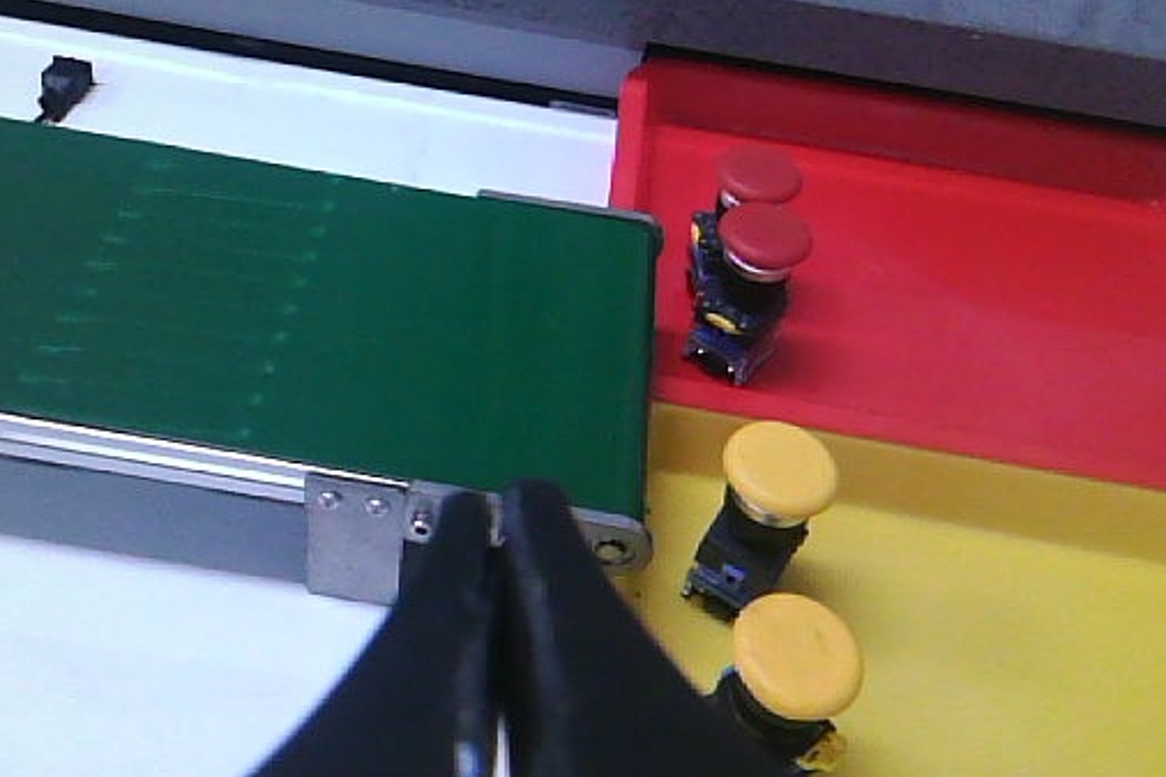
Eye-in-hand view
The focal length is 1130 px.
[request] If you pull the red button at <763, 236> toward the centre of the photo, on which side of it are you, left or right?
Options: right | left
[reply] left
[request] The yellow tray at <1045, 621> should sit in the middle of the final image. Adding canvas is not allowed, only trimming: which side, left or right?
Options: left | right
[reply] left
